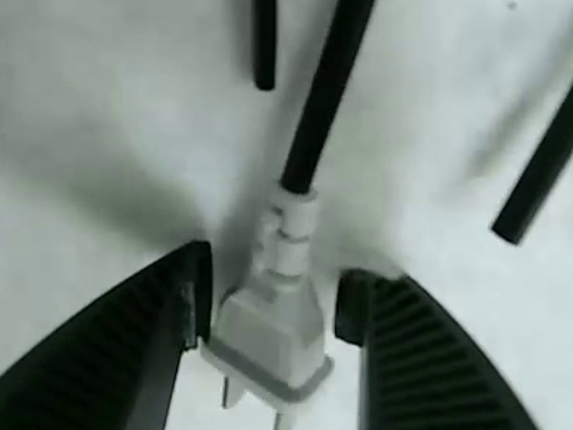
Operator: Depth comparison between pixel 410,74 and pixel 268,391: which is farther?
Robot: pixel 268,391
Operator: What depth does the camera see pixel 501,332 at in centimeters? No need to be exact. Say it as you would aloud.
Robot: fourteen centimetres
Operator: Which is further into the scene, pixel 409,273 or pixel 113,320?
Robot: pixel 409,273
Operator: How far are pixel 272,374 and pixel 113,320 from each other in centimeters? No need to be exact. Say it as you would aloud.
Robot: four centimetres
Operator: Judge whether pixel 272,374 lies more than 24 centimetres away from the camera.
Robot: no
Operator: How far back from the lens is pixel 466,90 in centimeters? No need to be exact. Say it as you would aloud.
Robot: ten centimetres
